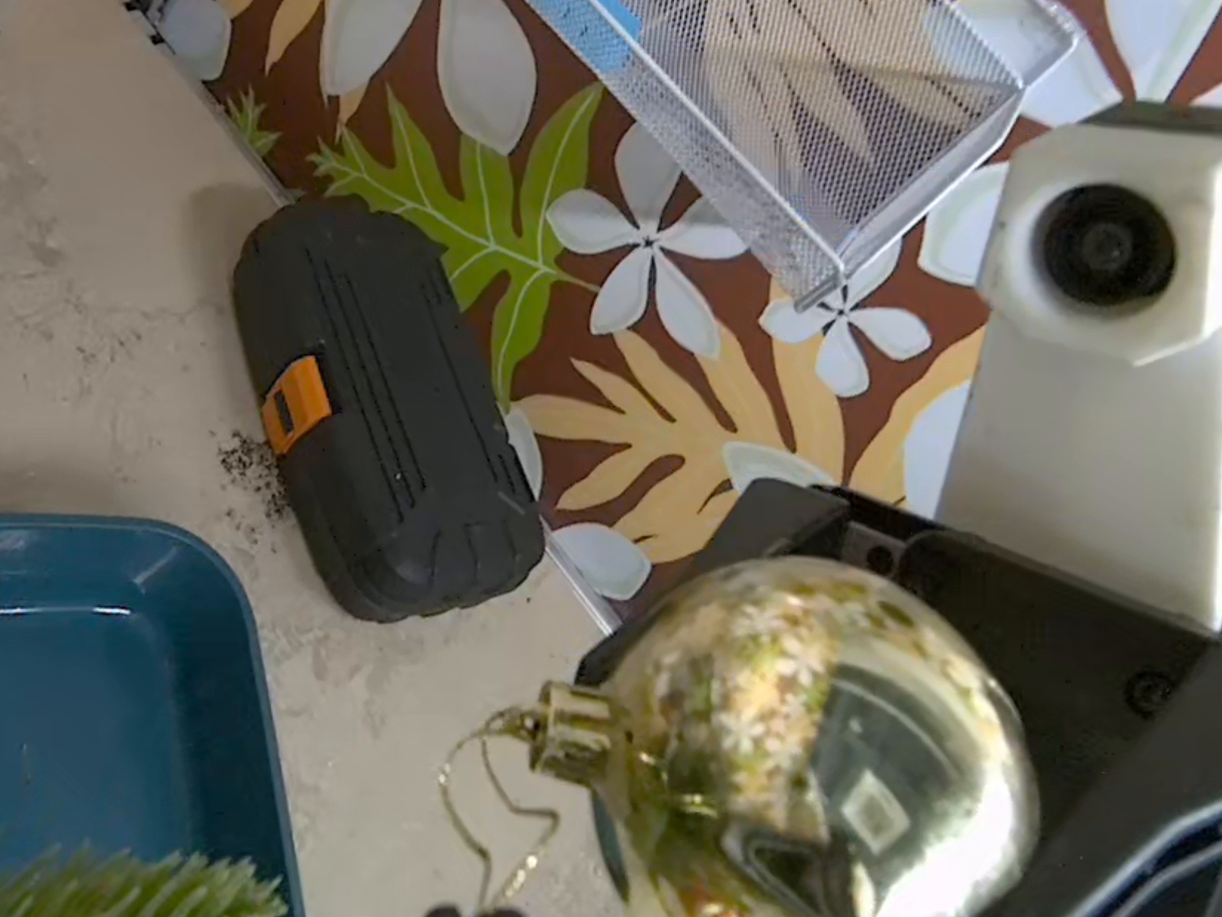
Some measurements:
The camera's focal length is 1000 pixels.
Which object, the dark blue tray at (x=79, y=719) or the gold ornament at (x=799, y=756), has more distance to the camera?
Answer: The dark blue tray
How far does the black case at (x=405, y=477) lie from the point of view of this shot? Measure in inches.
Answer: 22.2 inches
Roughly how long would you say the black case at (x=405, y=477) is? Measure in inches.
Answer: 9.9 inches
